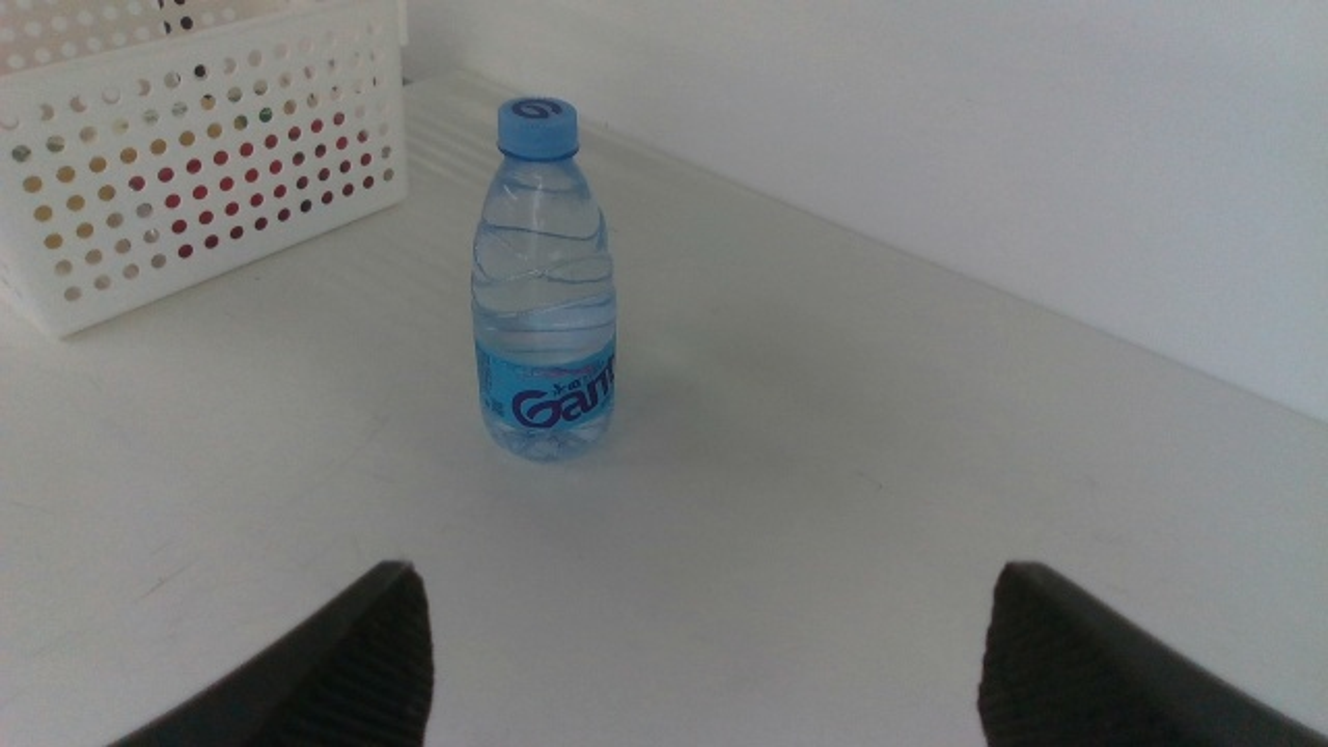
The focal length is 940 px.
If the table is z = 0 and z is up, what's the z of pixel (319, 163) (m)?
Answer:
0.053
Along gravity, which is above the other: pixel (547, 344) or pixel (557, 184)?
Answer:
pixel (557, 184)
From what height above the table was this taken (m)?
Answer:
0.304
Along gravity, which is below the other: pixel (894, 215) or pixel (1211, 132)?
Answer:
pixel (894, 215)
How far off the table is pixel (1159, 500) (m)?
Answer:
0.000
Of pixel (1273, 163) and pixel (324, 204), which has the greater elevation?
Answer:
pixel (1273, 163)
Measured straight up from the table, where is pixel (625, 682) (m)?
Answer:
0.000
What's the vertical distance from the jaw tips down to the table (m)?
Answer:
0.208
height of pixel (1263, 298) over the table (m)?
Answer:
0.052
